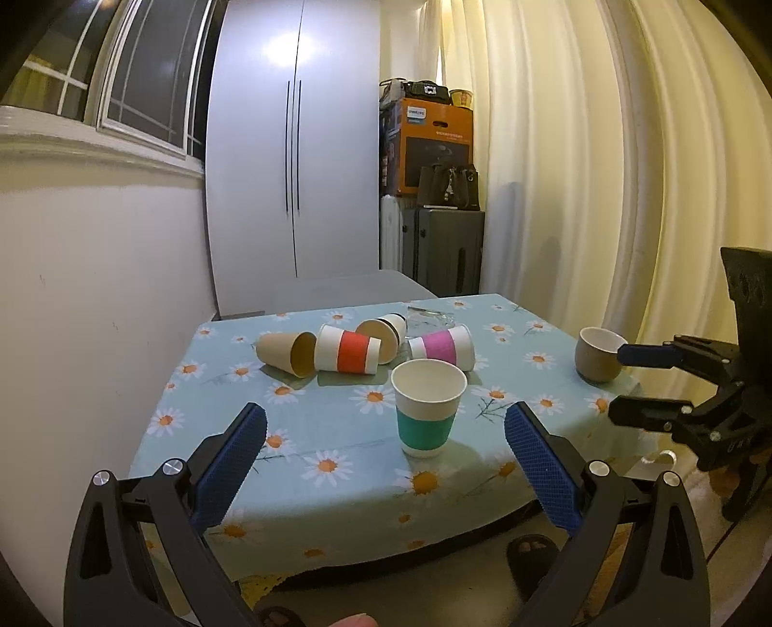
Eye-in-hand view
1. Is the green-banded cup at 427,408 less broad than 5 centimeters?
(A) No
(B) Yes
A
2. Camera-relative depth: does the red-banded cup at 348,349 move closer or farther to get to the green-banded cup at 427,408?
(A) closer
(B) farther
A
